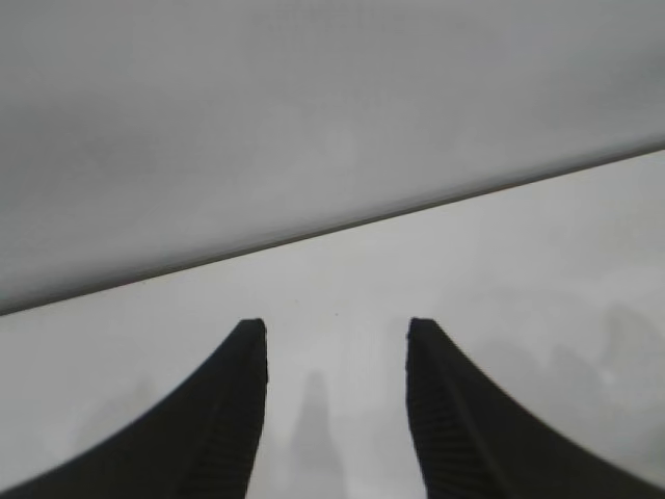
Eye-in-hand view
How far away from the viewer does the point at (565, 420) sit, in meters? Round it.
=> The distance between the lens and the point at (565, 420) is 0.26m.
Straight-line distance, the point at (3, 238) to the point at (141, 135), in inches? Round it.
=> The segment joining the point at (3, 238) and the point at (141, 135) has a length of 3in.
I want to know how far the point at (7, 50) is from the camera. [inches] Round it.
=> Along the camera's viewing axis, the point at (7, 50) is 6in out.
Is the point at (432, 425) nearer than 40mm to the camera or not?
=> No.
